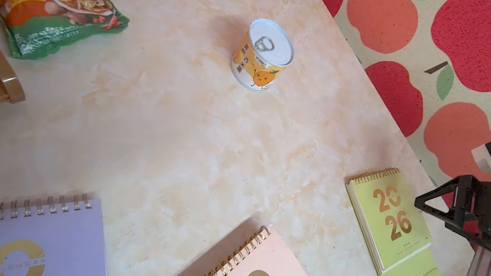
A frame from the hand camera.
lens-to-yellow-green calendar at (394, 228) distance: 458 millimetres
object length the small can at (262, 55): 93 millimetres
width of the small can at (262, 55) in scene: 66 millimetres
